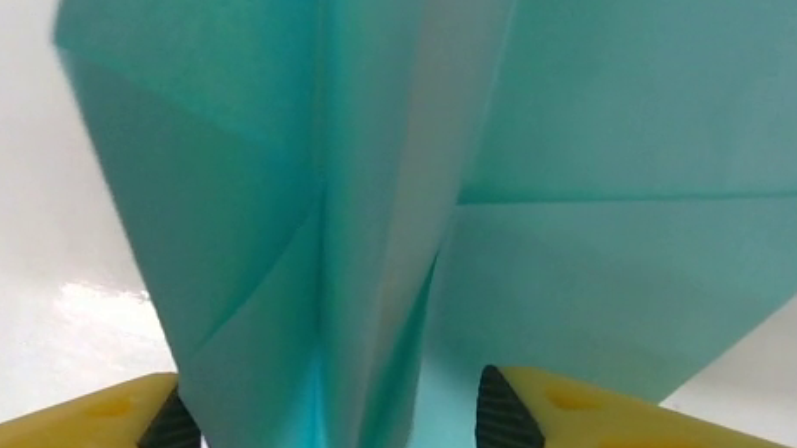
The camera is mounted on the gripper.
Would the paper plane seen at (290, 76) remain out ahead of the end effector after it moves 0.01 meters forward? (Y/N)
Y
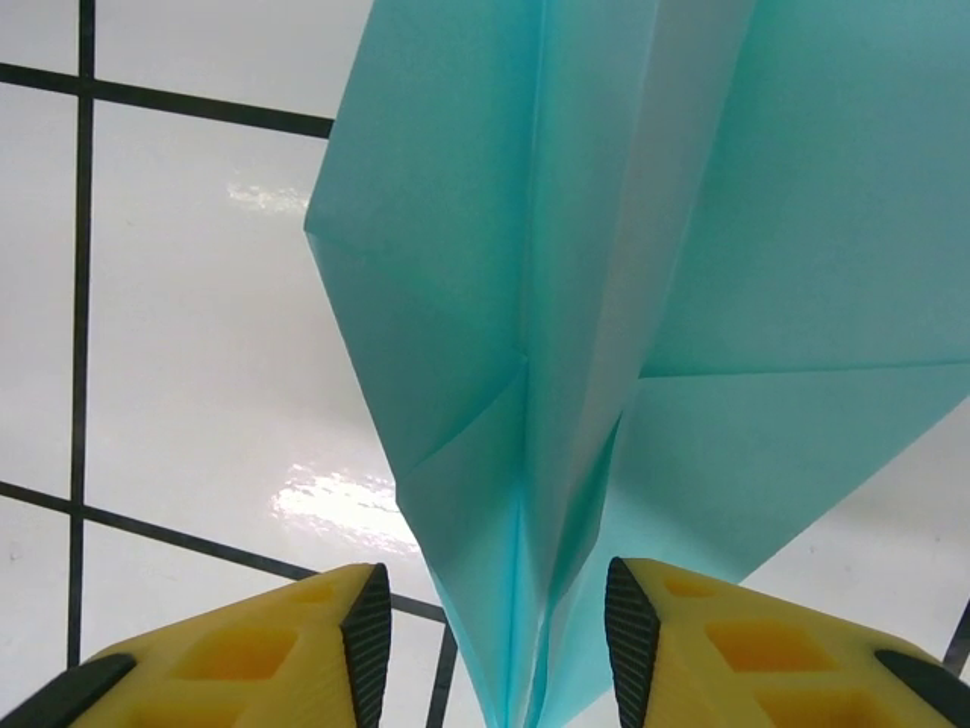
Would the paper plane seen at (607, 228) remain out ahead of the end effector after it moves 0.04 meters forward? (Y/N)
N
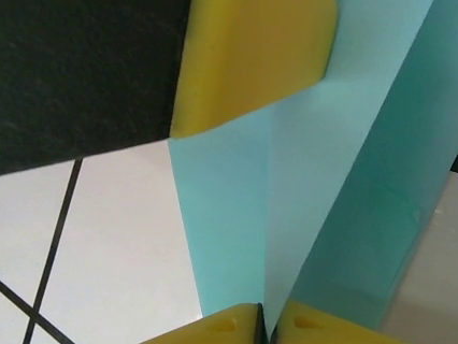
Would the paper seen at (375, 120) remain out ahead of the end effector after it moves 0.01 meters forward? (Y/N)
Y
